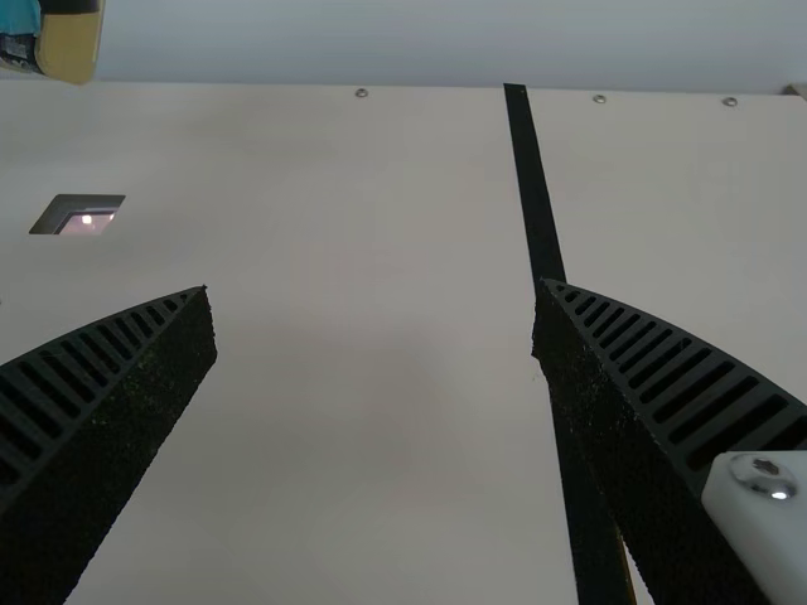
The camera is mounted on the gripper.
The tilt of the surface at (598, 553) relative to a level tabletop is 0 degrees.
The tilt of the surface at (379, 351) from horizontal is 0 degrees.
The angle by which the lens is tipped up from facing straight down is 38 degrees.
